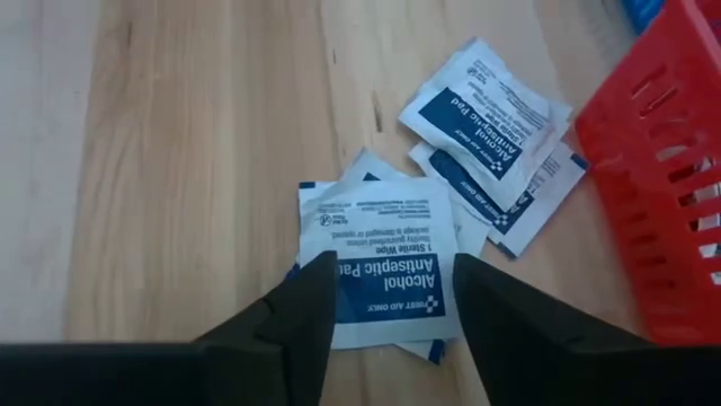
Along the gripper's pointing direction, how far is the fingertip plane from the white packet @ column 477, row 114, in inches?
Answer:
1.4 inches
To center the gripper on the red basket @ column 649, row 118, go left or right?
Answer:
Right
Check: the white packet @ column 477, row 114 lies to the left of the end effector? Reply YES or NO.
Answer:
NO
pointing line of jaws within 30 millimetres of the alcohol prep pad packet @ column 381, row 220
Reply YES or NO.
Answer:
YES
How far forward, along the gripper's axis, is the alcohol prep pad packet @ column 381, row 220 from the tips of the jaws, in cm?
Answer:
0.6 centimetres
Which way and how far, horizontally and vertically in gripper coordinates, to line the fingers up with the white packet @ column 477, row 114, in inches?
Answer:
1.2 inches to the right; 1.6 inches up
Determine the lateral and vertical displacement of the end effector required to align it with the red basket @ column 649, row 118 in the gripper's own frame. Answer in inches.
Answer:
3.0 inches to the right; 1.6 inches up
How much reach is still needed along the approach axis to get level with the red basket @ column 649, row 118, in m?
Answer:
0.014 metres
